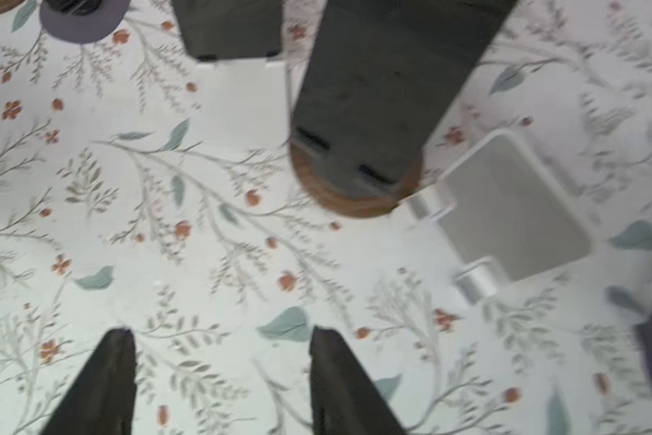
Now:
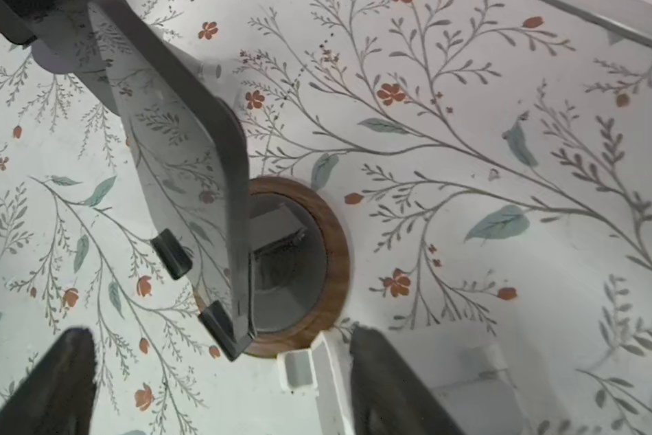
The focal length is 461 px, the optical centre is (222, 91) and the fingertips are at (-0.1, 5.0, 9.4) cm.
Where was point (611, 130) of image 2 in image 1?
[553, 7]
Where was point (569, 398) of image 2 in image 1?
[579, 173]
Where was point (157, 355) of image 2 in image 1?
[286, 246]
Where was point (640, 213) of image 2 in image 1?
[583, 53]
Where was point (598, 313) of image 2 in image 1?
[579, 118]
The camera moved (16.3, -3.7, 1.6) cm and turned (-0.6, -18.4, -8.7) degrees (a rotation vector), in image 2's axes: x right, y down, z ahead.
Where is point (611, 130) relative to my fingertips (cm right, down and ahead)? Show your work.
In image 1: (553, 7)
Lens distortion: small
Corrected for the turn = (553, 7) rotated by (0.6, 18.4, 8.7) degrees = (874, 54)
Parallax in x = 874 - 611 = 263 px
Pixels from centre = 874 - 222 = 652 px
Depth = (focal length * move right - pixels from centre * move ahead) / parallax = (461 * 16.3 - 652 * 1.6) / 263 = (7514.3 - 1043.2) / 263 = 6471.1 / 263 = 24.6 cm
Right of the camera = (x - centre x) * depth / focal length = (611 - 222) * 24.6 / 461 = 20.8 cm
Down from the camera = (y - centre y) * depth / focal length = (130 - 91) * 24.6 / 461 = 2.1 cm
From the fingertips = (right, down, depth) - fingertips = (20.8, 2.1, 24.6) - (-0.1, 5.0, 9.4) = (20.9, -2.9, 15.2) cm
Is that point where the fingertips would close? no
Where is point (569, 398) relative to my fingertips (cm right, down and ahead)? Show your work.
In image 1: (579, 173)
Lens distortion: small
Corrected for the turn = (579, 173) rotated by (0.6, 18.4, 8.7) degrees = (879, 289)
Parallax in x = 879 - 569 = 310 px
Pixels from centre = 879 - 222 = 657 px
Depth = (focal length * move right - pixels from centre * move ahead) / parallax = (461 * 16.3 - 657 * 1.6) / 310 = (7514.3 - 1051.2) / 310 = 6463.1 / 310 = 20.8 cm
Right of the camera: about 15.7 cm
Down from the camera: about 13.0 cm
From the fingertips = (right, down, depth) - fingertips = (15.7, 13.0, 20.8) - (-0.1, 5.0, 9.4) = (15.8, 8.0, 11.4) cm
Is that point where the fingertips would close? no
